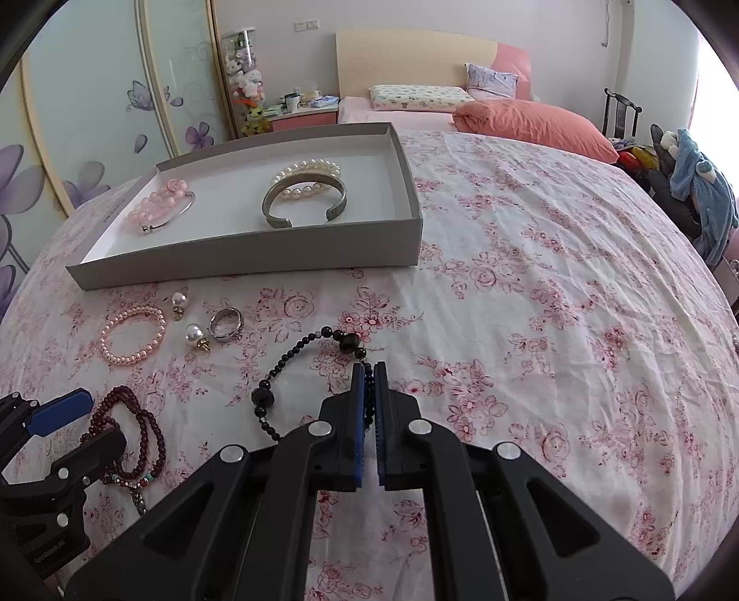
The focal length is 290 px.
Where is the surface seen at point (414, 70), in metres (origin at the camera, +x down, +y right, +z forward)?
(-1.631, 0.324, 1.521)

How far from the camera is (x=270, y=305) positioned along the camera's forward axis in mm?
159

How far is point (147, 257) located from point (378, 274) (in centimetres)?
16.1

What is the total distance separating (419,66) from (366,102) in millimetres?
524

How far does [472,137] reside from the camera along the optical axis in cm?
34.1

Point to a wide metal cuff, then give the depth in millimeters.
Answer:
(305, 204), 223 millimeters

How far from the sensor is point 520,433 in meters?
0.105

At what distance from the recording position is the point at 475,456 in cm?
6.9

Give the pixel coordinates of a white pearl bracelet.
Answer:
(307,169)

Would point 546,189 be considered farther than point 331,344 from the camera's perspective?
Yes

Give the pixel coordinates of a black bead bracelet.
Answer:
(296, 370)

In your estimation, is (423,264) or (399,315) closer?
(399,315)

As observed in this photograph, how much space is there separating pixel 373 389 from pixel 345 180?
204 mm

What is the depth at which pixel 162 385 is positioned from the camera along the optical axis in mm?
125

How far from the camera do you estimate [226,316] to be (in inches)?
6.09

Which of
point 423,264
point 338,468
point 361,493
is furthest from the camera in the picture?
point 423,264

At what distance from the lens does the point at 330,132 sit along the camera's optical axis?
284mm

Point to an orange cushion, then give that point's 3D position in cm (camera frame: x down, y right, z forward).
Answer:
(531, 123), at (-69.2, 63.8, 82.1)

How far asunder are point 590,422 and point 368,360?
12.2 cm

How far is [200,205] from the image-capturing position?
24.3 centimetres

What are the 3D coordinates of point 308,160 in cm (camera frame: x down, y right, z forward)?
(-14.5, -6.2, 26.6)

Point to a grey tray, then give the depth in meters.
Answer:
(240, 257), 0.160 meters
